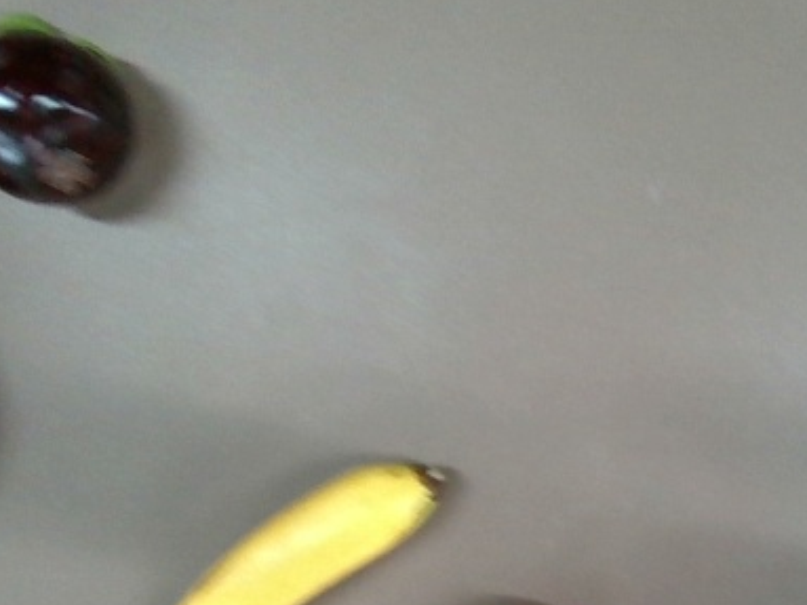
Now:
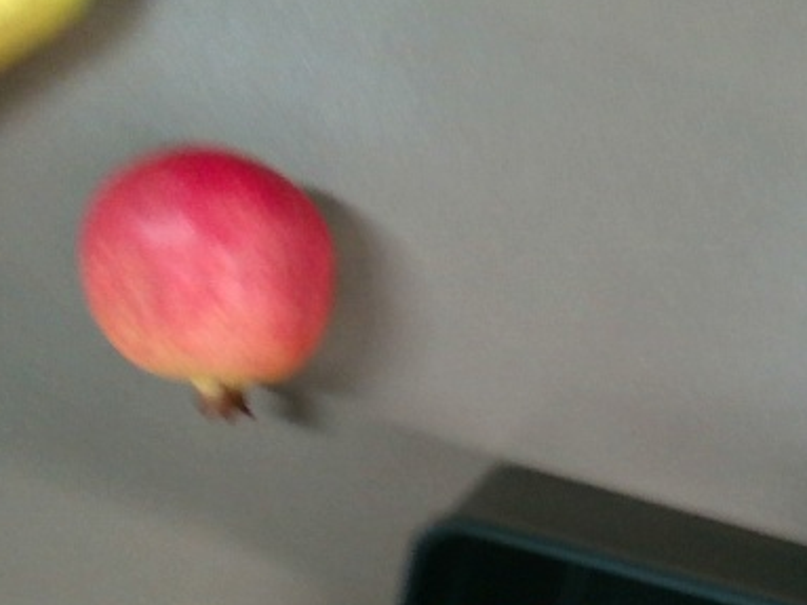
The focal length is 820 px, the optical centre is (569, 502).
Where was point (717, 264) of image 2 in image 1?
out of view
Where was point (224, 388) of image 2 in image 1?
out of view
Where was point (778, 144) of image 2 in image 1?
out of view
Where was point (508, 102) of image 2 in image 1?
[744, 539]
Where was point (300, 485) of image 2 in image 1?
out of view
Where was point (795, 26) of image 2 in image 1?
out of view
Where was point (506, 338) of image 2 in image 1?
out of view
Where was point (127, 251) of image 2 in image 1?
out of view
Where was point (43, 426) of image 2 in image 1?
out of view
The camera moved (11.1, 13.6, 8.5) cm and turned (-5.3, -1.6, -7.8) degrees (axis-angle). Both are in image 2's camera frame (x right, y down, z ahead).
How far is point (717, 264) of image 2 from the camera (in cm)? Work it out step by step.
Same point in image 1: out of view, so can't triangulate
Depth ~ 30.1 cm
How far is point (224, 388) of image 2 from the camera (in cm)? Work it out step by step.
Same point in image 1: out of view, so can't triangulate
Depth ~ 27.6 cm
